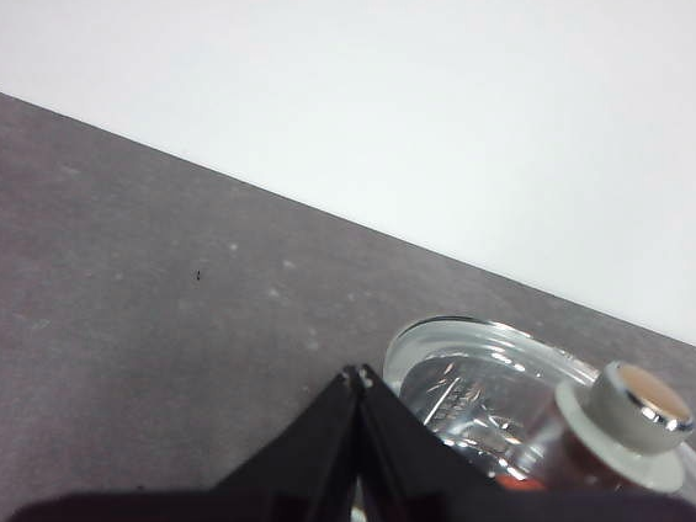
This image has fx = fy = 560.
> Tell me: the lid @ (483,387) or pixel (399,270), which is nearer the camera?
The lid @ (483,387)
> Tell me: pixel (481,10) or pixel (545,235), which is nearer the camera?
Pixel (481,10)
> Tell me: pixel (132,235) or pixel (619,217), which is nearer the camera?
Pixel (132,235)
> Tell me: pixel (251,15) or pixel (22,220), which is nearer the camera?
Pixel (22,220)
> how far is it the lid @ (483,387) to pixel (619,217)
~651 mm
